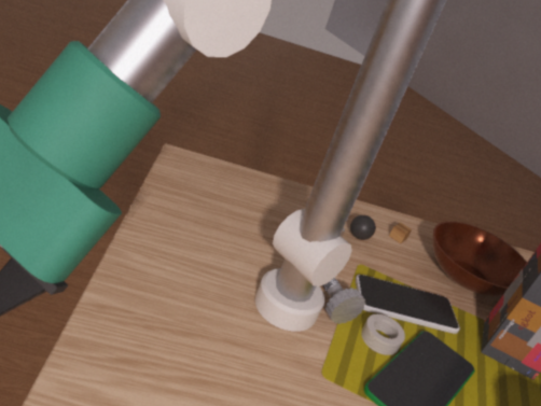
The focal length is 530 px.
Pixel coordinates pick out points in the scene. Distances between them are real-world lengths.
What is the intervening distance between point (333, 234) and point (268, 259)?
18.1 cm

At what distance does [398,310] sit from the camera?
0.709 metres

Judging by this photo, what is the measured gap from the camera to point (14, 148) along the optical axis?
29.9cm

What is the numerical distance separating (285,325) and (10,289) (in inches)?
14.43

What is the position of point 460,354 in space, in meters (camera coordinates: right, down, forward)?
(0.243, 0.194, 0.685)

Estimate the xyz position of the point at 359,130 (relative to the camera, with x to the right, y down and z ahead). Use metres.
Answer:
(0.084, -0.068, 0.507)

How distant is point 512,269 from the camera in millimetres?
850

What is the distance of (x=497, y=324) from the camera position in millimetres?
692

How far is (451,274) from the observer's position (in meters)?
0.793

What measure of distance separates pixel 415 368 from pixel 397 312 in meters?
0.092

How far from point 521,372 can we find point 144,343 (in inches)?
18.78

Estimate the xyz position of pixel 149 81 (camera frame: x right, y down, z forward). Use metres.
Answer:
(-0.069, -0.069, 0.301)

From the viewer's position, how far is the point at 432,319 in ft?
2.347

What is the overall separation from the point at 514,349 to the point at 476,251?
0.235 m

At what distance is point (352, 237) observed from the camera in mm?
844

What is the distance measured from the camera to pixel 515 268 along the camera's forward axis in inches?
33.37

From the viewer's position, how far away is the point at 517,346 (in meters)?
0.676

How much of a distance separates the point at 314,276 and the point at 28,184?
347 millimetres
